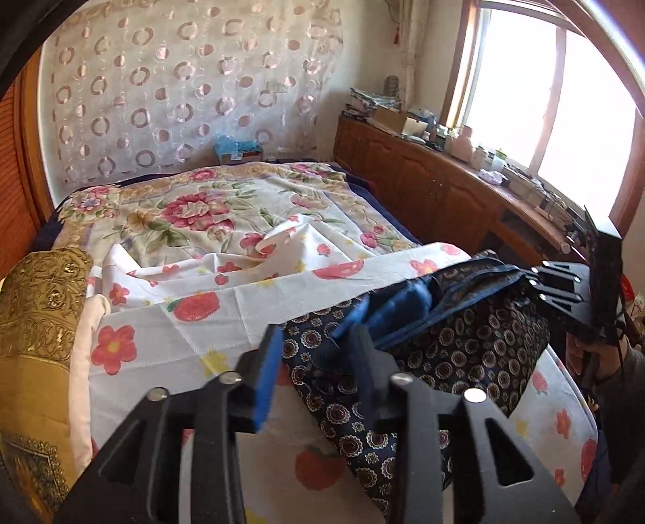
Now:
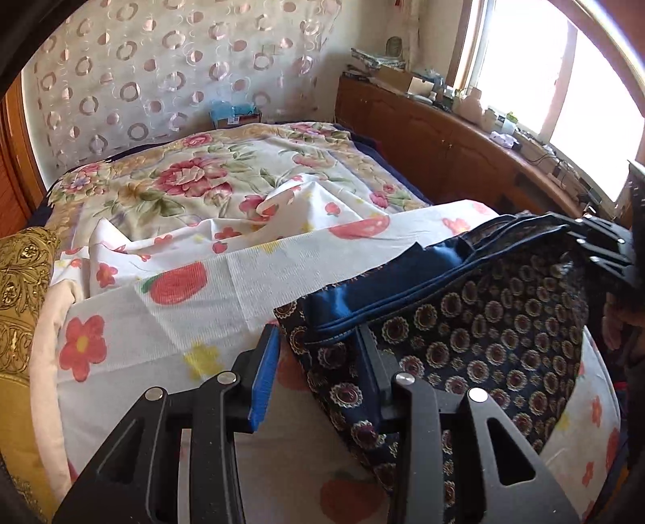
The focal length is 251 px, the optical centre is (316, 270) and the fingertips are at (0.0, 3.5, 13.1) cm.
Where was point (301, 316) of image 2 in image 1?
[288, 333]
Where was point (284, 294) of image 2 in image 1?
[276, 318]
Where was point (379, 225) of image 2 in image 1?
[354, 268]
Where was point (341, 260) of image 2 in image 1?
[321, 295]
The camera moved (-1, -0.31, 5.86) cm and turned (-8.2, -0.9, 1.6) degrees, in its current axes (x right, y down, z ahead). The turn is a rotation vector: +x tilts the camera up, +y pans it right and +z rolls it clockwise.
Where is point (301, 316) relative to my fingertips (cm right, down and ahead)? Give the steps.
In image 1: (288, 333)
Lens distortion: too large to triangulate
Depth by eye ~ 13.6 cm
Right of the camera = (x - centre x) * depth / focal length = (301 - 316) * 13.6 / 251 = -0.8 cm
Down from the camera = (y - centre y) * depth / focal length = (316 - 270) * 13.6 / 251 = 2.5 cm
From the fingertips = (right, down, depth) - fingertips = (-0.8, 2.5, 13.6) - (0.0, 3.5, 13.1) = (-0.8, -1.0, 0.5) cm
Between the fingers? maybe
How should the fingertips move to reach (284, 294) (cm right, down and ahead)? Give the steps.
In image 1: (276, 318)
Lens distortion: too large to triangulate
Depth by eye ~ 16.0 cm
Right of the camera = (x - centre x) * depth / focal length = (284 - 316) * 16.0 / 251 = -2.0 cm
Down from the camera = (y - centre y) * depth / focal length = (294 - 270) * 16.0 / 251 = 1.5 cm
From the fingertips = (right, down, depth) - fingertips = (-2.0, 1.5, 16.0) - (0.0, 3.5, 13.1) = (-2.0, -2.0, 2.9) cm
Between the fingers? no
